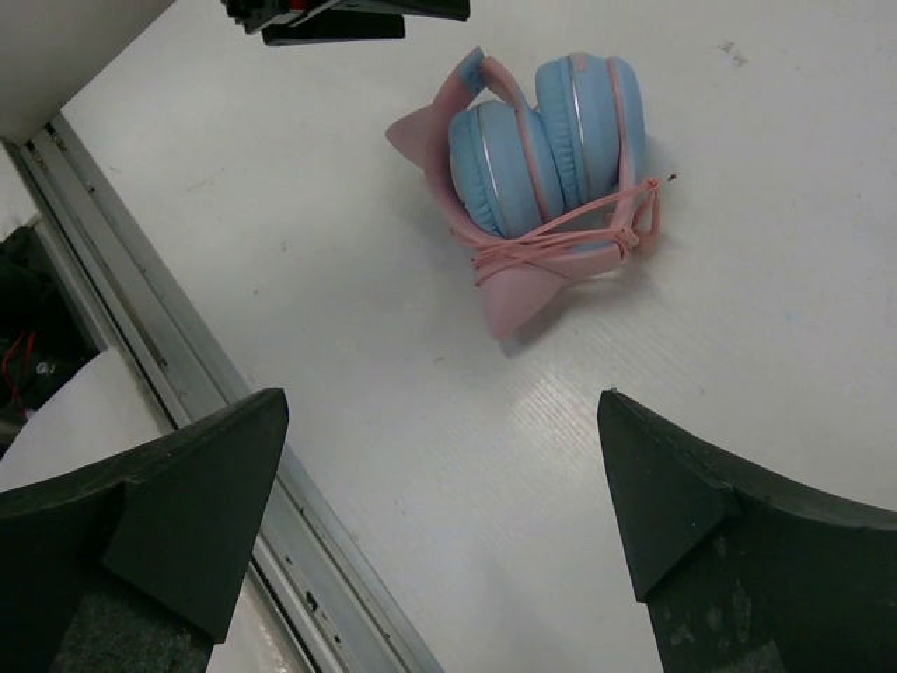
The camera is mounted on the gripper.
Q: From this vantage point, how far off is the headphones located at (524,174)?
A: 291 millimeters
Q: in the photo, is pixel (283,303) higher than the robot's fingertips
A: yes
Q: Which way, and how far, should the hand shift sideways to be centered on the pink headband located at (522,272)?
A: 38 millimeters right
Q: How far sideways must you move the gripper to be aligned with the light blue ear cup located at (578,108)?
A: 65 millimeters right
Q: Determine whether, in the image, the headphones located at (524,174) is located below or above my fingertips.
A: above
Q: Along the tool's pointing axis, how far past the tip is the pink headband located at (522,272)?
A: 134 millimeters
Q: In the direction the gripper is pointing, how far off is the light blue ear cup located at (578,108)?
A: 192 millimeters
